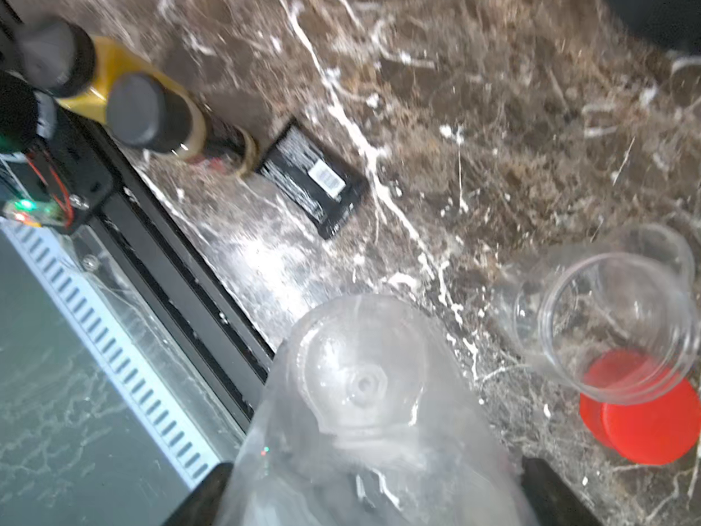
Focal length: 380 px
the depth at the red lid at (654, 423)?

23.8 centimeters

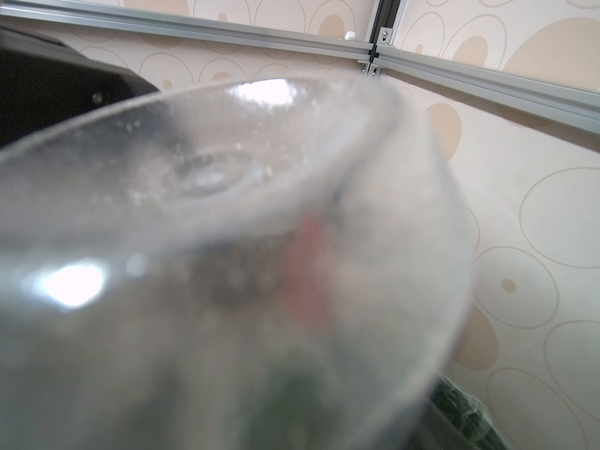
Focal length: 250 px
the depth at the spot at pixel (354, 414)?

13.8 centimeters

